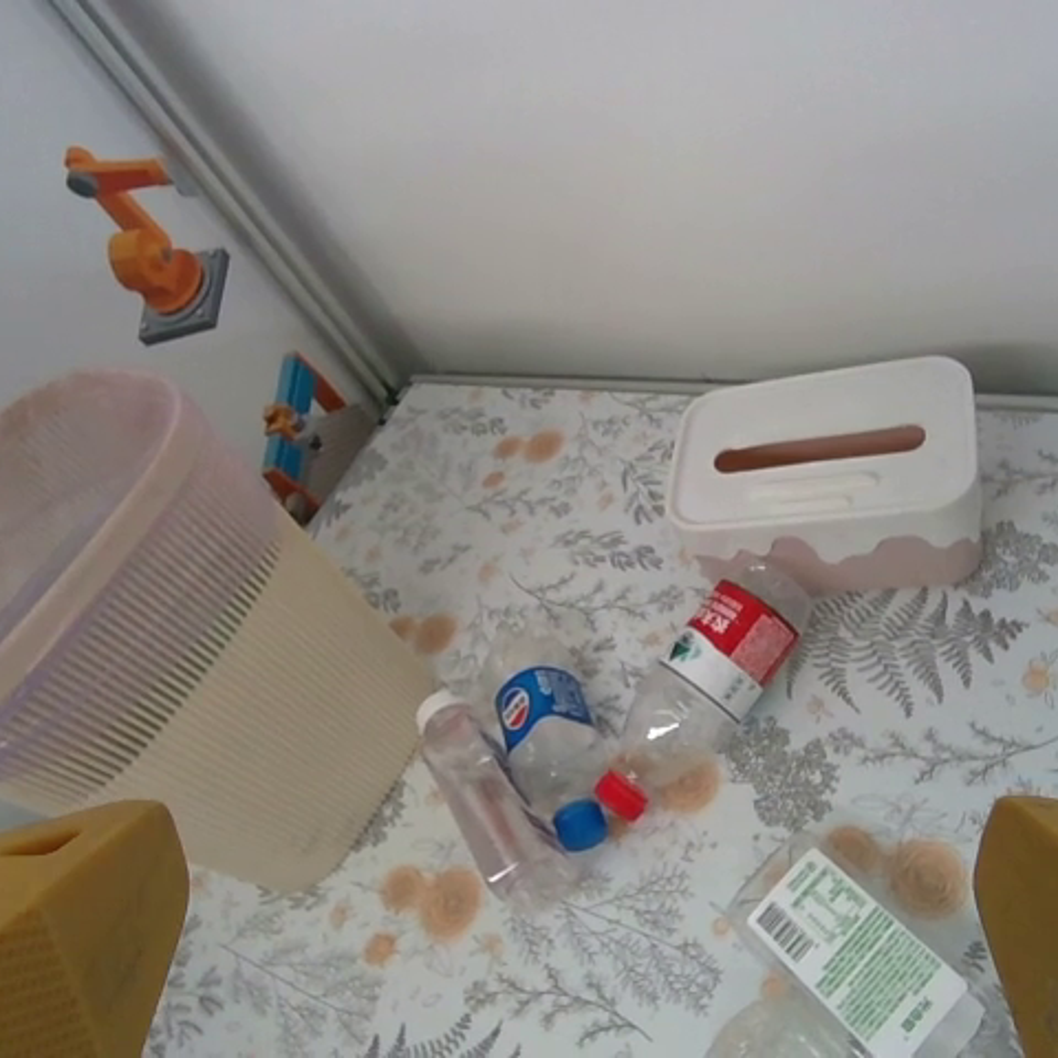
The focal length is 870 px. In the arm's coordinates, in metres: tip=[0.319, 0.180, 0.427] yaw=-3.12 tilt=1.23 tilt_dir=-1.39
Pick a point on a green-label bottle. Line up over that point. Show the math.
Green-label bottle: pixel (860, 959)
Going straight down, the gripper lands: below the picture
Error right in the picture ≈ -0.018 m
Error up in the picture ≈ 0.085 m
Picture right, in the arm's axes = (cos(yaw), sin(yaw)) = (cos(-3.12), sin(-3.12)) = (-1.000, -0.022)
Picture up, in the arm's axes = (-sin(yaw), cos(yaw)) = (0.022, -1.000)
Move = error right × picture right + error up × picture up = -0.018 × (-1.000, -0.022) + 0.085 × (0.022, -1.000) = (0.020, -0.085) m
New position = tip + move = (0.319, 0.180) + (0.020, -0.085) = (0.339, 0.095) m
Distance to move = √(0.020² + (-0.085)²) = 0.087 m
Already lined up (within 0.02 m)? 0.087 ≥ 0.02, so no
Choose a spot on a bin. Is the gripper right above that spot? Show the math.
Bin: pixel (89, 620)
Going straight down, the gripper lands: below the picture
Error right in the picture ≈ -0.320 m
Error up in the picture ≈ 0.211 m
Picture right, in the arm's axes = (cos(yaw), sin(yaw)) = (cos(-3.12), sin(-3.12)) = (-1.000, -0.022)
Picture up, in the arm's axes = (-sin(yaw), cos(yaw)) = (0.022, -1.000)
Move = error right × picture right + error up × picture up = -0.320 × (-1.000, -0.022) + 0.211 × (0.022, -1.000) = (0.325, -0.204) m
New position = tip + move = (0.319, 0.180) + (0.325, -0.204) = (0.644, -0.024) m
Distance to move = √(0.325² + (-0.204)²) = 0.384 m
Lined up (within 0.02 m)? 0.384 ≥ 0.02, so no
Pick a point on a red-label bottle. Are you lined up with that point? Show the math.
Red-label bottle: pixel (717, 655)
Going straight down, the gripper lands: below the picture
Error right in the picture ≈ -0.063 m
Error up in the picture ≈ 0.251 m
Picture right, in the arm's axes = (cos(yaw), sin(yaw)) = (cos(-3.12), sin(-3.12)) = (-1.000, -0.022)
Picture up, in the arm's axes = (-sin(yaw), cos(yaw)) = (0.022, -1.000)
Move = error right × picture right + error up × picture up = -0.063 × (-1.000, -0.022) + 0.251 × (0.022, -1.000) = (0.069, -0.250) m
New position = tip + move = (0.319, 0.180) + (0.069, -0.250) = (0.388, -0.070) m
Distance to move = √(0.069² + (-0.250)²) = 0.259 m
Lined up (within 0.02 m)? 0.259 ≥ 0.02, so no
